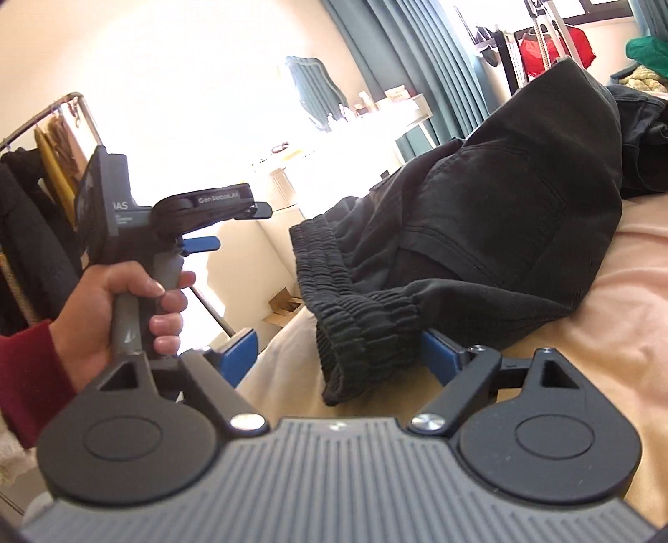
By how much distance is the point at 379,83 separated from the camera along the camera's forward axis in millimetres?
1938

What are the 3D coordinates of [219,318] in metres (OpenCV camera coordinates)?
(-0.582, 0.287, 1.414)

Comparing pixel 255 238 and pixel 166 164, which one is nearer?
pixel 166 164

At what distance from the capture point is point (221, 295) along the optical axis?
4.809 ft

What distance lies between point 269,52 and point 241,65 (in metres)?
0.230

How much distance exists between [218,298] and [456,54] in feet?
6.313

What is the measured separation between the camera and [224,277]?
1473 millimetres

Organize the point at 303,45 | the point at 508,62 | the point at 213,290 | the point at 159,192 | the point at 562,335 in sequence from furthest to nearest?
the point at 303,45 → the point at 213,290 → the point at 159,192 → the point at 508,62 → the point at 562,335

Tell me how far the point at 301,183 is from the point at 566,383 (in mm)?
1234

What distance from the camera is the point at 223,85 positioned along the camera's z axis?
1.398 m

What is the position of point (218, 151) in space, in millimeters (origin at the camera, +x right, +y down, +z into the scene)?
(-611, -544, 1420)

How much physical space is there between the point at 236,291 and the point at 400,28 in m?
1.875

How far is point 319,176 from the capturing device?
1.284 meters

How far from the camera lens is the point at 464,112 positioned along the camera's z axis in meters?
1.700

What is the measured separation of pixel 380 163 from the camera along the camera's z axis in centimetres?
207.4

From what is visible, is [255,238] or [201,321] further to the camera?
[255,238]

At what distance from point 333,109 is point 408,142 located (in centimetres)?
61.8

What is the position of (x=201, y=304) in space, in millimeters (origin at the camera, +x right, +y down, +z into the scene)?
(-661, 214, 1370)

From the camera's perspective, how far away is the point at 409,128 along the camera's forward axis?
5.528 feet

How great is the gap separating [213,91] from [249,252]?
0.887m

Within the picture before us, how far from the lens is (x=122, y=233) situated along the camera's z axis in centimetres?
18.8

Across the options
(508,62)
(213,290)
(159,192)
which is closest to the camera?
(508,62)

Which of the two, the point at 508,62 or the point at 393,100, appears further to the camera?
the point at 393,100
